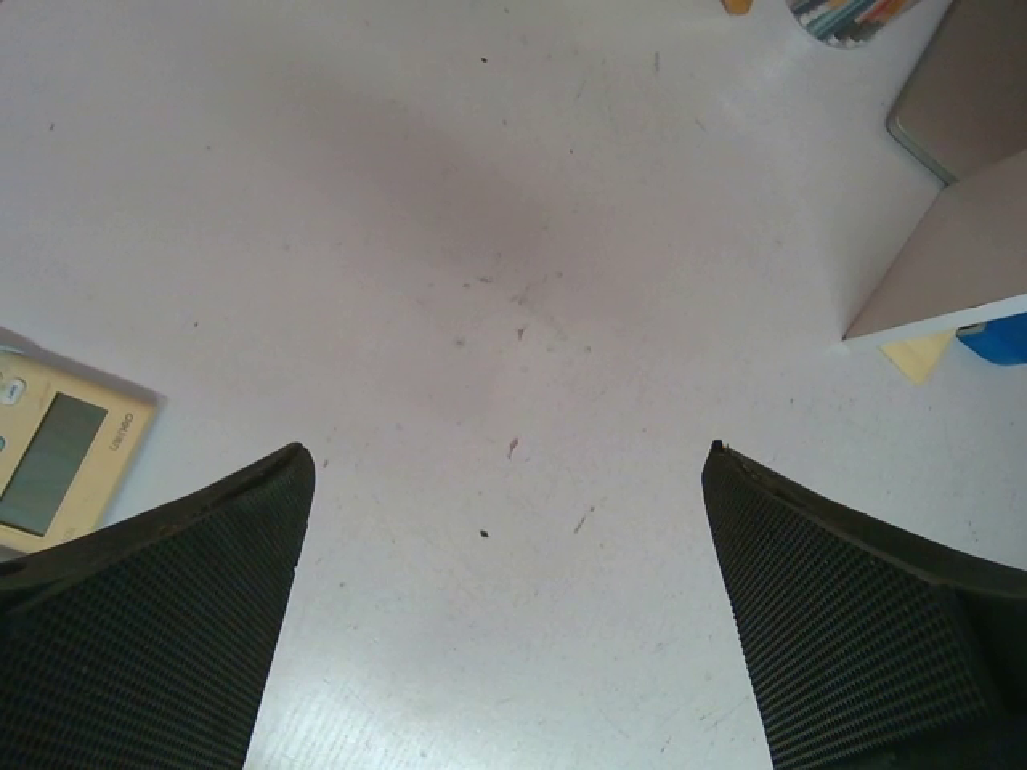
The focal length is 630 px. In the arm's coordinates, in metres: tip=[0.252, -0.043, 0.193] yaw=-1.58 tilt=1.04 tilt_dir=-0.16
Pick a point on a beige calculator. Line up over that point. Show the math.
Beige calculator: at (73, 432)
Where the gripper would land: (417, 469)
Error right in the picture ≈ -0.155 m
Error up in the picture ≈ 0.015 m
Picture right, in the arm's axes = (cos(yaw), sin(yaw)) = (cos(-1.58), sin(-1.58)) = (-0.009, -1.000)
Picture up, in the arm's axes = (-sin(yaw), cos(yaw)) = (1.000, -0.009)
Move = error right · picture right + error up · picture up = -0.155 · (-0.009, -1.000) + 0.015 · (1.000, -0.009) = (0.016, 0.155) m
Target = tip + move = (0.252, -0.043) + (0.016, 0.155) = (0.268, 0.112) m
Distance to move = √(0.016² + 0.155²) = 0.156 m
Lined up before the move (within 0.02 m)? 0.156 ≥ 0.02, so no
